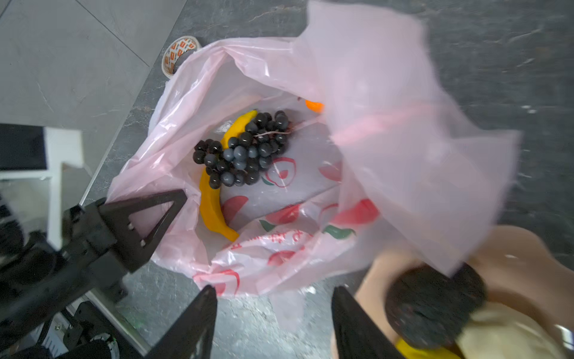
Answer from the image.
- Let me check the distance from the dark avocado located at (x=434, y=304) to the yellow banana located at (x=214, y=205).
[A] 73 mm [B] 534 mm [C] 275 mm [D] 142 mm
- [C] 275 mm
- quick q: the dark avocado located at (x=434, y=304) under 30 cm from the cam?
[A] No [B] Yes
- [B] Yes
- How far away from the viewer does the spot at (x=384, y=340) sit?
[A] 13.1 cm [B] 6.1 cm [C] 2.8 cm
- [B] 6.1 cm
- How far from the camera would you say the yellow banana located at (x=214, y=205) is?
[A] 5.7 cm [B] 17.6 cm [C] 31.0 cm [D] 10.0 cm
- [C] 31.0 cm
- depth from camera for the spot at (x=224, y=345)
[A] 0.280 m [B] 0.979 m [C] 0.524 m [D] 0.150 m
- [A] 0.280 m
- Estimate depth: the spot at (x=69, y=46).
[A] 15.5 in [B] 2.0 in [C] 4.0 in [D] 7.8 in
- [A] 15.5 in
